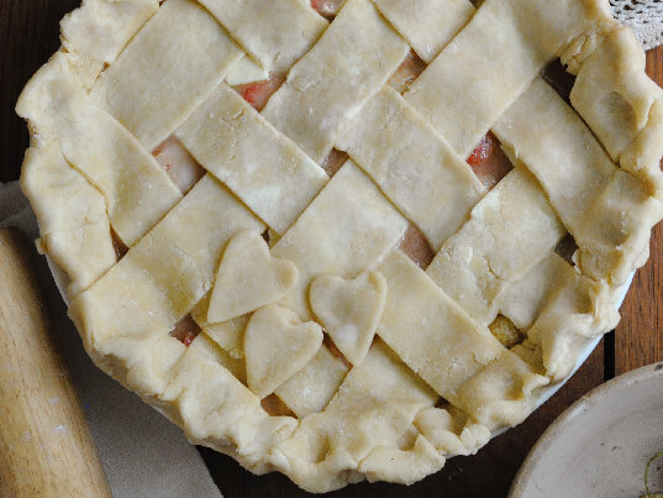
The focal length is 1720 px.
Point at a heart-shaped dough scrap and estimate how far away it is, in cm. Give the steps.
Pixel: (277, 347)
Edges: (252, 392), (295, 314)
Size in pixels = √((295 - 252)² + (392 - 314)²) = 89 px
Actual size ≈ 3.3 cm
Depth = focal length × actual size / size in pixels = 1720 × 3.3 / 89 = 63.8 cm
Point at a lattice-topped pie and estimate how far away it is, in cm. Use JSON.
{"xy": [345, 167], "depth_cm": 65.2}
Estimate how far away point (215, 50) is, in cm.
65.5
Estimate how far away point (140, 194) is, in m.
0.645
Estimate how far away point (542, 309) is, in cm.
64.4
